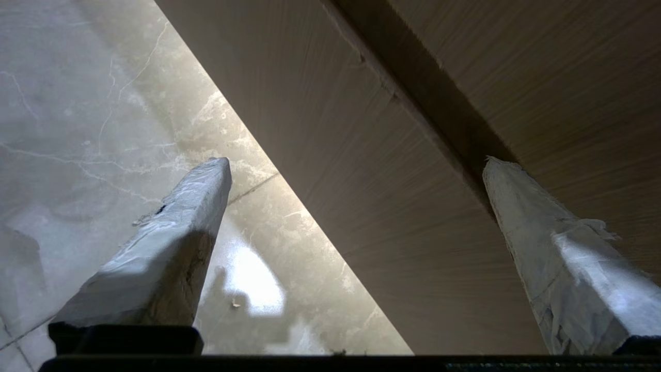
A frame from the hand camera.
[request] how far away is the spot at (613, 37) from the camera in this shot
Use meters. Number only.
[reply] 0.087
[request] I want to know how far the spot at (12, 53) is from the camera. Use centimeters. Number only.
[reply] 55.3
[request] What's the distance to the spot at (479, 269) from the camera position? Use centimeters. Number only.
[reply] 18.9
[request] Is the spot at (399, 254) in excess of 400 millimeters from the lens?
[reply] no
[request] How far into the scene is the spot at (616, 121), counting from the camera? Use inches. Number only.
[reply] 3.8
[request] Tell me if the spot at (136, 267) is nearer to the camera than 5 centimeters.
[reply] no
